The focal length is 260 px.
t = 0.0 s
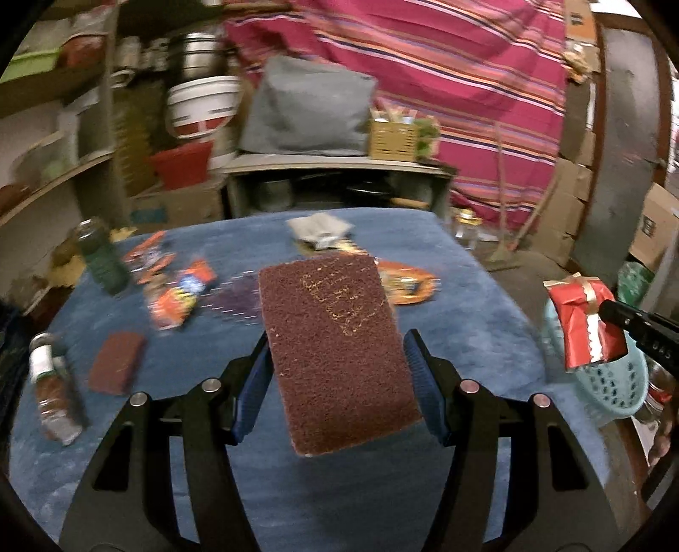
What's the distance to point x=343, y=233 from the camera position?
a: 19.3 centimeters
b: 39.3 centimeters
b

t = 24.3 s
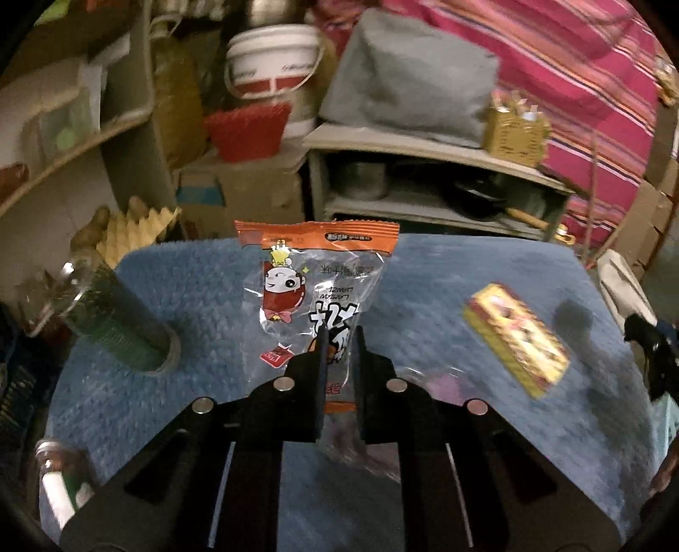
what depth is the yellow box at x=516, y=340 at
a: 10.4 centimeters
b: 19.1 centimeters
b

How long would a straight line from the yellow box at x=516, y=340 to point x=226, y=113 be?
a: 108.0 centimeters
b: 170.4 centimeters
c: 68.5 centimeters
c

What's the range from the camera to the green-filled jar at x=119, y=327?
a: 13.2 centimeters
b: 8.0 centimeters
a

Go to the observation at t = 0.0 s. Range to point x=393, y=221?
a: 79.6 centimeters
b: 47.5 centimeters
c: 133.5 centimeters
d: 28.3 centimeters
b

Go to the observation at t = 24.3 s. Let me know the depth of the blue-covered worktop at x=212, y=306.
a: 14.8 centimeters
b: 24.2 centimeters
b

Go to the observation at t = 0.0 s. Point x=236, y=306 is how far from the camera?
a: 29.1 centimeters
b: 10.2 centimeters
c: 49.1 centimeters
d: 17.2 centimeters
a

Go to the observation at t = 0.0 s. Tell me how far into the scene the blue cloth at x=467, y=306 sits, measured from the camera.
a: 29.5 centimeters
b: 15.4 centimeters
a

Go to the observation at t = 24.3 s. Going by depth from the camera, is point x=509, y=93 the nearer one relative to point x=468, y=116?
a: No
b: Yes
a

